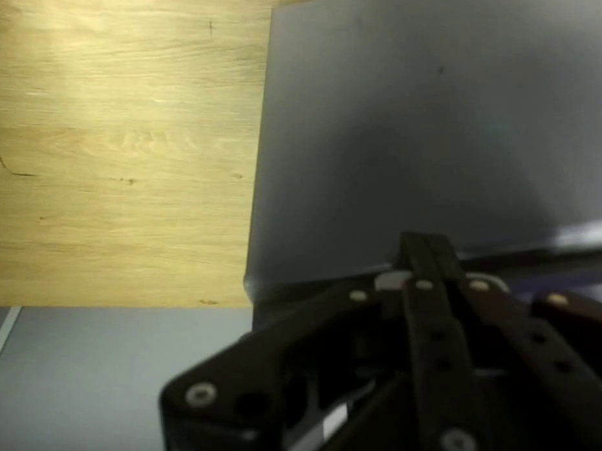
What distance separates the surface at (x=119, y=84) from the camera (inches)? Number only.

18.9

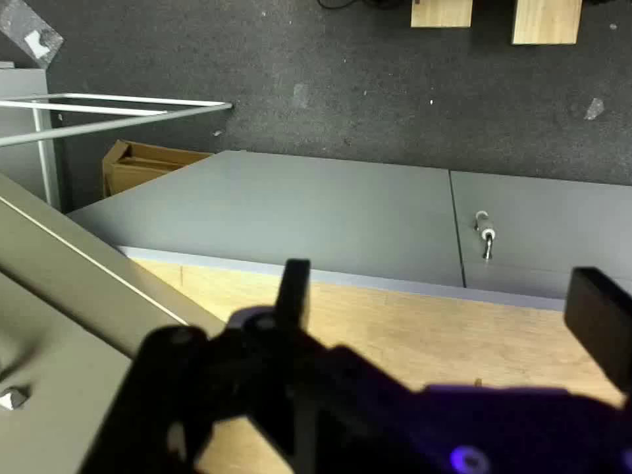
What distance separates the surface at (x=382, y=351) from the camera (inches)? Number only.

23.0

